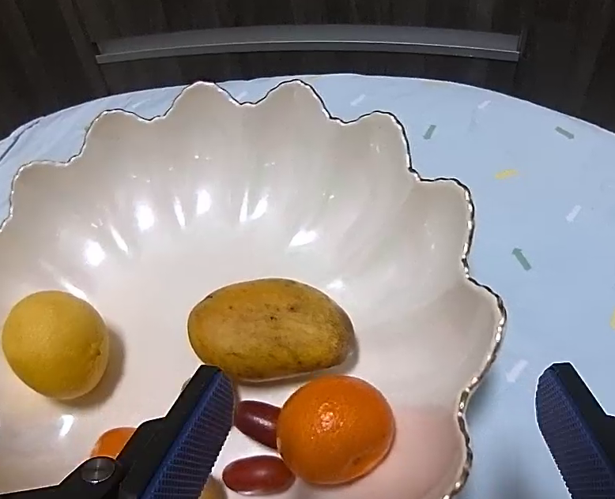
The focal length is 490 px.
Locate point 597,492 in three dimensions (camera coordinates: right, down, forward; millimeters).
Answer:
(51, 46, 70)

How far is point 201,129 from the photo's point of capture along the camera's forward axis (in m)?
0.286

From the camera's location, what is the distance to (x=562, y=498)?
0.576 feet

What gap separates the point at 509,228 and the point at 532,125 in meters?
0.096

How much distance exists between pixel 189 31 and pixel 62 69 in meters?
0.246

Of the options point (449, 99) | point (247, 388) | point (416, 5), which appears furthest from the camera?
point (416, 5)

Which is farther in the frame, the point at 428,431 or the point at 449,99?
the point at 449,99

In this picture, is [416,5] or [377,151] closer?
[377,151]

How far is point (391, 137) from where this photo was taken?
24.1 cm

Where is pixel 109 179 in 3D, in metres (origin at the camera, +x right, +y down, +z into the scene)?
(-0.124, -0.042, 0.285)

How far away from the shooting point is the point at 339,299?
0.830 feet

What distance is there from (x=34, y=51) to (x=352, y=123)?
2.120 feet

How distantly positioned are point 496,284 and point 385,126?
0.104m

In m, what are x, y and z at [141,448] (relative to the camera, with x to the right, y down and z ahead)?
(-0.033, 0.038, 0.085)

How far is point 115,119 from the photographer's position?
28.2 cm

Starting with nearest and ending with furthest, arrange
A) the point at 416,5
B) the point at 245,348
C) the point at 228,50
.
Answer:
the point at 245,348 → the point at 416,5 → the point at 228,50

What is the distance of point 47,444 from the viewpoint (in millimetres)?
218

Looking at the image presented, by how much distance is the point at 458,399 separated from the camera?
0.533 ft

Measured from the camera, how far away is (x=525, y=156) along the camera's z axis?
0.979 feet

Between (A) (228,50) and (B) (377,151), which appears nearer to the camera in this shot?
(B) (377,151)

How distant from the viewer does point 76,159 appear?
0.278 meters

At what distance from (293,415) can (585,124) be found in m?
0.284

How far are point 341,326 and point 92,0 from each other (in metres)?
0.594
